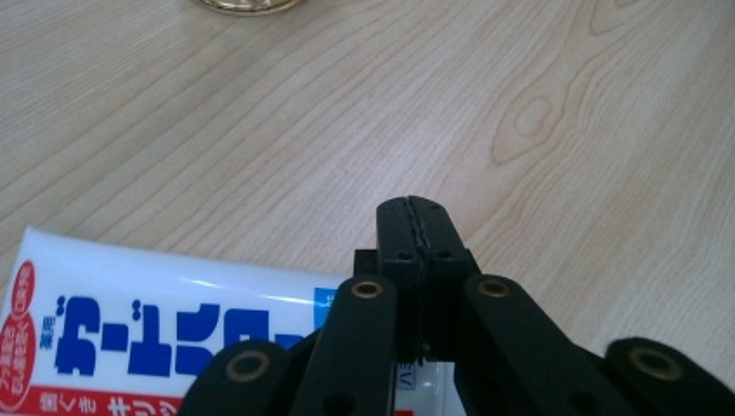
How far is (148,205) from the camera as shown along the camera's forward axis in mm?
137

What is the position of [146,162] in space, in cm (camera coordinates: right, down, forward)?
(-8.5, -1.8, 14.3)

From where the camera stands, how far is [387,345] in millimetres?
57

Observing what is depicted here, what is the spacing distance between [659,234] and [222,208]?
0.171 meters

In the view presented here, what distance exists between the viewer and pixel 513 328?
6.0 cm

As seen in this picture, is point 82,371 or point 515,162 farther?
point 515,162

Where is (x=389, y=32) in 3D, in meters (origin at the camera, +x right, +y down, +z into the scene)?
(0.010, -0.083, 0.177)

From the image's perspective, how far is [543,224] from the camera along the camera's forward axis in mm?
147

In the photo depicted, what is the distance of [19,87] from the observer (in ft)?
0.492

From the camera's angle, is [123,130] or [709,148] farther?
[709,148]

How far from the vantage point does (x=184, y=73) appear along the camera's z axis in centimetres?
15.9

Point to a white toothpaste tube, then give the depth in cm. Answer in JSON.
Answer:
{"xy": [156, 330], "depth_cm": 11.0}

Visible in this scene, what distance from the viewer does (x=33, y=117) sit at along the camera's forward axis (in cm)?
14.6

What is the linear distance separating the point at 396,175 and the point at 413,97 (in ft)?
0.128

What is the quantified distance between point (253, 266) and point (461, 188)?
8.4 cm

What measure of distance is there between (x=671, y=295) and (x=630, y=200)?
3.9cm

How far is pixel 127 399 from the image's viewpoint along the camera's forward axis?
0.350 feet

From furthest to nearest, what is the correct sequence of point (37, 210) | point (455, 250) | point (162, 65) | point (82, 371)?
point (162, 65) > point (37, 210) > point (82, 371) > point (455, 250)
